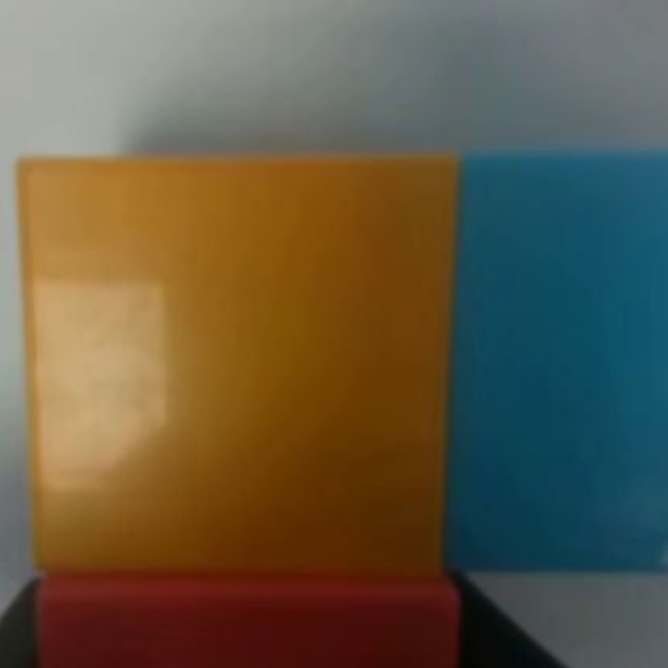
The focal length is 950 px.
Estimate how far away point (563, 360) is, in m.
0.112
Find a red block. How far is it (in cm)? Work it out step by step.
Position in the image: (247, 657)
Opposite edges: (39, 663), (456, 663)
Span in the image = 456 - 39 = 417 px
True span ≈ 4.9 cm
Depth = focal length × true span / span in the image = 950 × 4.9 / 417 = 11.2 cm
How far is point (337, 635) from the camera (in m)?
0.113
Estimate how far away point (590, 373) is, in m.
0.113
